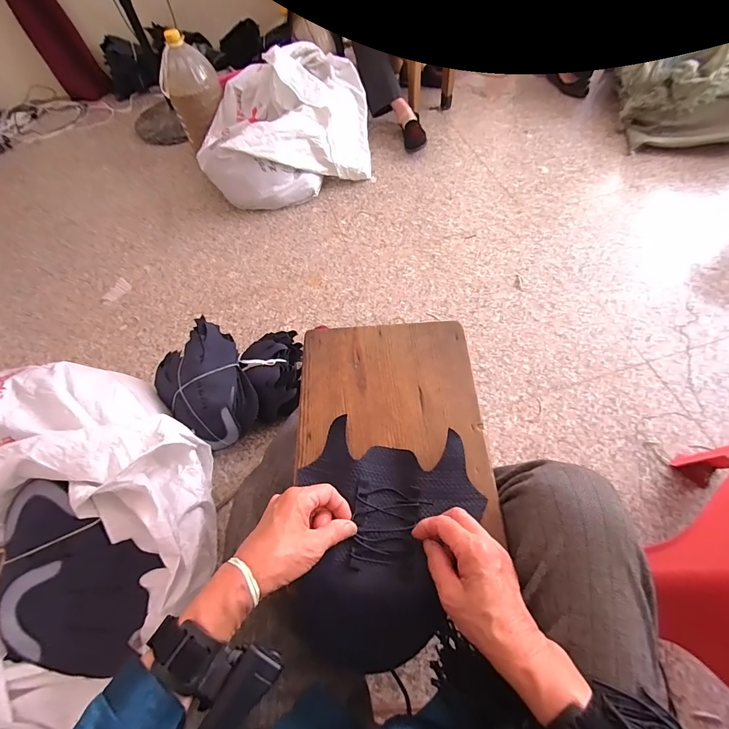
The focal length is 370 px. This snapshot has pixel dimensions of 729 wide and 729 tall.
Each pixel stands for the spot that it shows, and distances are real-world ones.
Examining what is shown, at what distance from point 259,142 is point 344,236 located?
1.238ft

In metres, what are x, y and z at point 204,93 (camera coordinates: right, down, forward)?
(-0.570, -0.964, 1.321)

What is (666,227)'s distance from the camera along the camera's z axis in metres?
1.167

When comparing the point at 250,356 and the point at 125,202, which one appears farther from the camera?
the point at 125,202

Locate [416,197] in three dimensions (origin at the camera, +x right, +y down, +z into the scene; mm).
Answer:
(184, -587, 1304)

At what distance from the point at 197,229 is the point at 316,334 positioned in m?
0.997

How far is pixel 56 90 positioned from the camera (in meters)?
1.737

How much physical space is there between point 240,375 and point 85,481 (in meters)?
0.338

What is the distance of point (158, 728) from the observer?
0.246 m

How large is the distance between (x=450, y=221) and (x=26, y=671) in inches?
55.67

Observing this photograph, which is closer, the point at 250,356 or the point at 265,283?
the point at 250,356

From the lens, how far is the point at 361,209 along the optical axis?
1.293m

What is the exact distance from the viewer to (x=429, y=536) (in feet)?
1.210

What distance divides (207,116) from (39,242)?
2.417ft

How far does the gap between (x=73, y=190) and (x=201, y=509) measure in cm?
142.8

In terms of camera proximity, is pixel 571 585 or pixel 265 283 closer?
pixel 571 585

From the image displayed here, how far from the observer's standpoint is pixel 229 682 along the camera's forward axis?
27.7cm

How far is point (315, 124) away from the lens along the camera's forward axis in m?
1.227

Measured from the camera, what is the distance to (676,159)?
1.308 meters

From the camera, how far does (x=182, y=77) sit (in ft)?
4.177

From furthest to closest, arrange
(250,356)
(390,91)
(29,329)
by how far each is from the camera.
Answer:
(390,91)
(29,329)
(250,356)

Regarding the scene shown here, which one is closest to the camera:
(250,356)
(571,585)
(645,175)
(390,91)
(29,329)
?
(571,585)

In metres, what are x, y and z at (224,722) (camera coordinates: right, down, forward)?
(-0.101, 0.258, 0.268)
